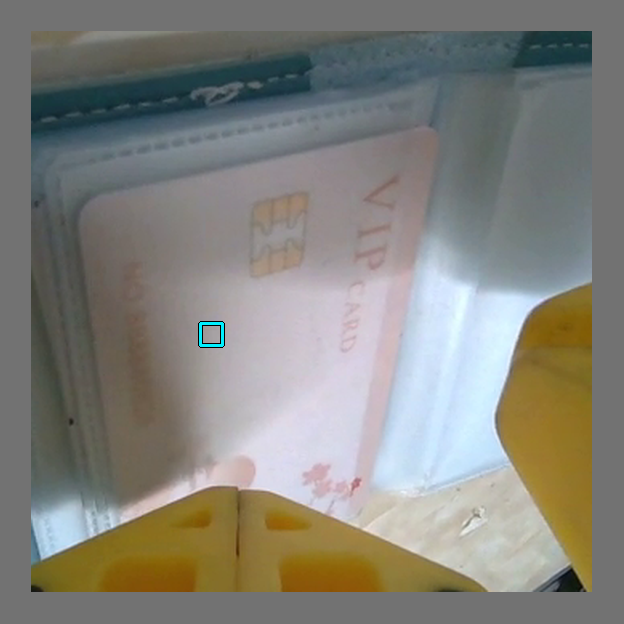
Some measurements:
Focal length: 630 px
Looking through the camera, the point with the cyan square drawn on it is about 3.4in away.
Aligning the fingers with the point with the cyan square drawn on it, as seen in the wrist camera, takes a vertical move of 1.1in up.
